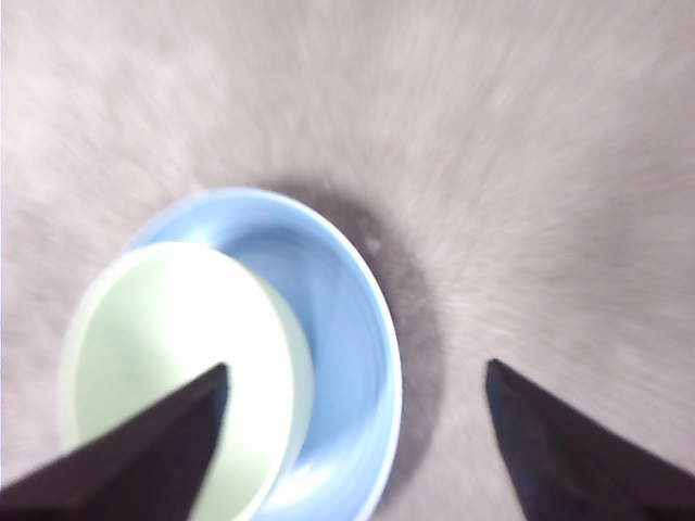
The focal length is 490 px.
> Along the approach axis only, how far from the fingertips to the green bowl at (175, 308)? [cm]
About 14.4 centimeters, forward only.
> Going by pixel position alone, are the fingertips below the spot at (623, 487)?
No.
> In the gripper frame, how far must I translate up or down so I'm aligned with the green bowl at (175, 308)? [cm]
Move 5.4 centimeters down.
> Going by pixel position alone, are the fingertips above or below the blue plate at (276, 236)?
In the shot, the fingertips are below the blue plate at (276, 236).
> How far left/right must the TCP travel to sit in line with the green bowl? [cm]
Just about 10.3 centimeters left.
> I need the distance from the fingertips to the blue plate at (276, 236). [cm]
16.3 centimeters in a straight line.
